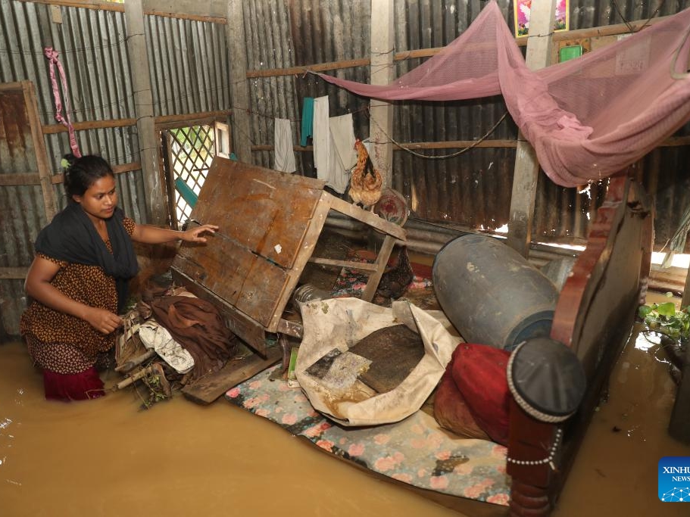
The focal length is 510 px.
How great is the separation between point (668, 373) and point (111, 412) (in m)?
4.16

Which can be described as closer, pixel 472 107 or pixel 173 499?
pixel 173 499

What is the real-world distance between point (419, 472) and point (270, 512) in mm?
869

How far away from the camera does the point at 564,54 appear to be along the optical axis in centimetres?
511

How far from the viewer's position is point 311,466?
3.14 metres

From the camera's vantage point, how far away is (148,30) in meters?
6.01

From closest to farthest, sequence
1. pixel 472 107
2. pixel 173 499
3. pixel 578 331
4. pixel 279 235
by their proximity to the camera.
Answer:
pixel 578 331, pixel 173 499, pixel 279 235, pixel 472 107

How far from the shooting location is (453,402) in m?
3.18

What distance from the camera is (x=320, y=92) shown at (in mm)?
6954

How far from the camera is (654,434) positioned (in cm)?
328

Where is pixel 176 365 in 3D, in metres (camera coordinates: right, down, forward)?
(-1.25, 0.79, 3.75)

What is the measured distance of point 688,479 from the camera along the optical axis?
9.48ft

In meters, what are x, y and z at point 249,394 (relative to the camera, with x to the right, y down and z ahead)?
(-0.71, 1.02, 3.79)

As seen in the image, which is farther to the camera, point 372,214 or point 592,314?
point 372,214

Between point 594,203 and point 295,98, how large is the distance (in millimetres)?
4111

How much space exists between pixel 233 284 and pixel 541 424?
2705 mm

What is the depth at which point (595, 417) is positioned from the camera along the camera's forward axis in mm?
3460

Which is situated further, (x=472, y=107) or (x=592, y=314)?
(x=472, y=107)

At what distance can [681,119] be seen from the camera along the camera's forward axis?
2762 millimetres

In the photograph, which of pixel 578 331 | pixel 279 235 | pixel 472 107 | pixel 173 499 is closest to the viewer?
pixel 578 331

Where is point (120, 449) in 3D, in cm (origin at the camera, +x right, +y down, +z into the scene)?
(-148, 126, 333)

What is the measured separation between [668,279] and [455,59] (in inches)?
123

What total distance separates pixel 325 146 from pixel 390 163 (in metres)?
0.95
